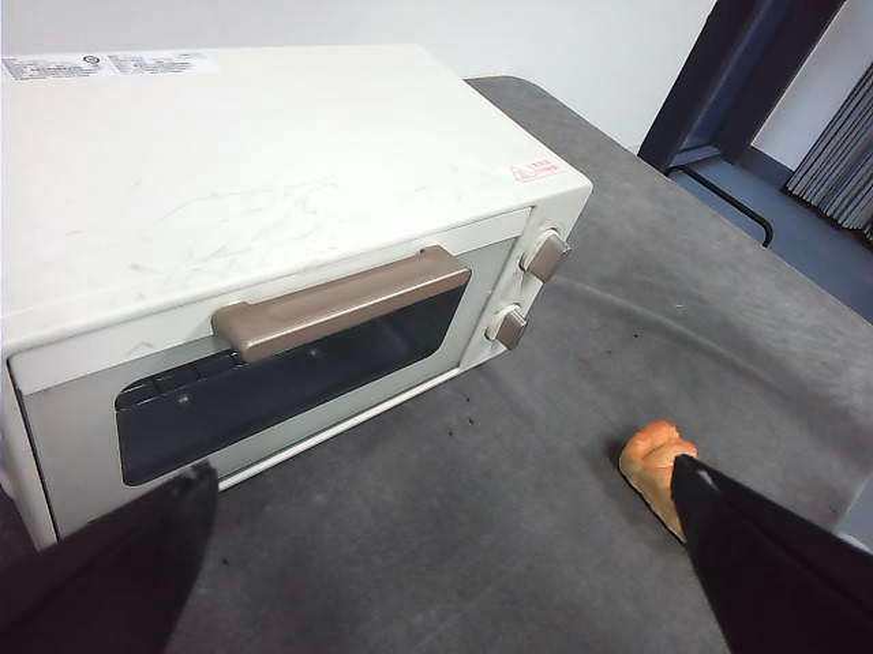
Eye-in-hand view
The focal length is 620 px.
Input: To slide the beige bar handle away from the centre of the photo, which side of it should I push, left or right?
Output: right
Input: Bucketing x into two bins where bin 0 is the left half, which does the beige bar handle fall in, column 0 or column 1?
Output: column 0
